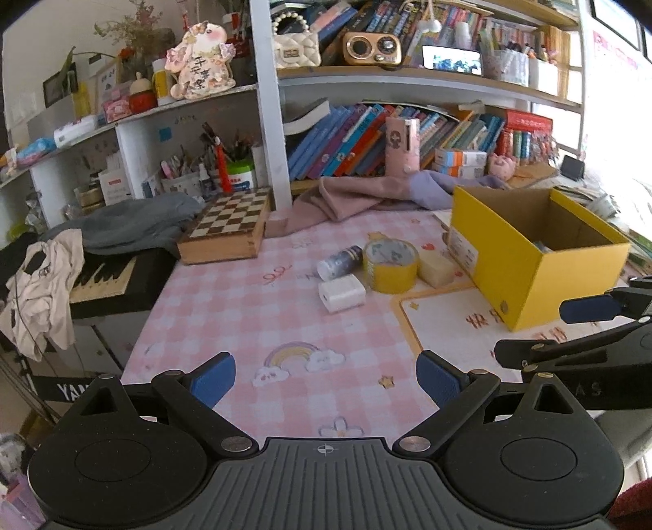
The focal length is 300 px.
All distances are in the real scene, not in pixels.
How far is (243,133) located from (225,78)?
0.300 metres

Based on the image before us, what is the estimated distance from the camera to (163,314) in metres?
0.420

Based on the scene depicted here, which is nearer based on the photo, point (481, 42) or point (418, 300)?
point (418, 300)

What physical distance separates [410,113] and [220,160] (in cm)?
50.1

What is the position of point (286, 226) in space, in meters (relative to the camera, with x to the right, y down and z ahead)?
(-0.084, -0.113, 0.610)

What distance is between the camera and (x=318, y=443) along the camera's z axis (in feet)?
0.200

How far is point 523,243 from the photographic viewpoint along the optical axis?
0.987ft

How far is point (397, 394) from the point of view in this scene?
0.291 m

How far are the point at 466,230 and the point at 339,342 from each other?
263 mm

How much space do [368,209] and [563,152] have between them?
2.489ft

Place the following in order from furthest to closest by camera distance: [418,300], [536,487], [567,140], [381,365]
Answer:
[567,140], [418,300], [381,365], [536,487]

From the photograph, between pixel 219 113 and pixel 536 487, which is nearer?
pixel 536 487

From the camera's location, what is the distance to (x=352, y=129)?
708 mm

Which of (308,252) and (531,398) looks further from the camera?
(308,252)

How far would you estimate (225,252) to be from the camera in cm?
52.3

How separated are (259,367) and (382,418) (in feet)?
0.488

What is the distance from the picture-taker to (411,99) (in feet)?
2.680

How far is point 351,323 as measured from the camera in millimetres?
383

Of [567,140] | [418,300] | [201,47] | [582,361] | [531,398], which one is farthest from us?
[567,140]

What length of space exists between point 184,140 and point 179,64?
390mm

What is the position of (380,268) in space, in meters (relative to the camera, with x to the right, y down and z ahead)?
(0.072, -0.018, 0.412)

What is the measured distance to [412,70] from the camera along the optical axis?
0.566 meters

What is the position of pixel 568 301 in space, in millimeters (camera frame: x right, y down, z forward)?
(187, 16, 181)
